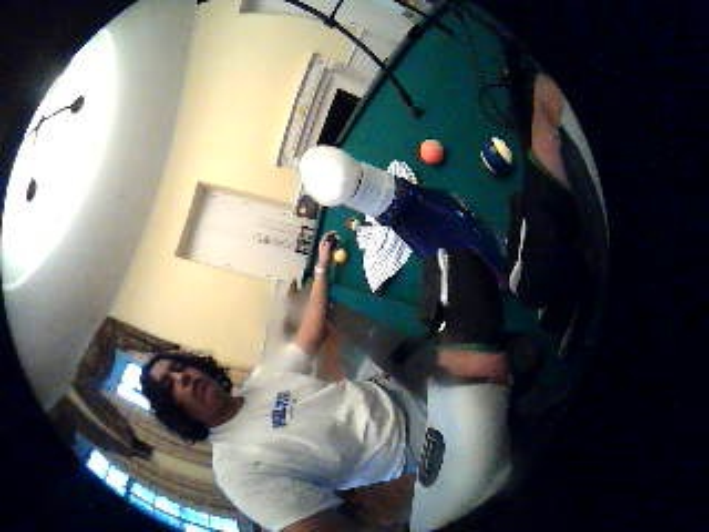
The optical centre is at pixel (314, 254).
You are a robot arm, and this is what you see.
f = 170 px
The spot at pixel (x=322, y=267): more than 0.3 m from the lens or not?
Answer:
Yes.
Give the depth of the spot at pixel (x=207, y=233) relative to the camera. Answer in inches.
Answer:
114.8 in from the camera.
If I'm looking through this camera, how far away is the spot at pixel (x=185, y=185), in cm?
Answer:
Somewhere near 258.0 cm.
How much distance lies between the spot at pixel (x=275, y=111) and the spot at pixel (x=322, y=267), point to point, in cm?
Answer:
Estimated: 304.3 cm.
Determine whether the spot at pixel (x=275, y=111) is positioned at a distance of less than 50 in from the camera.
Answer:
No.
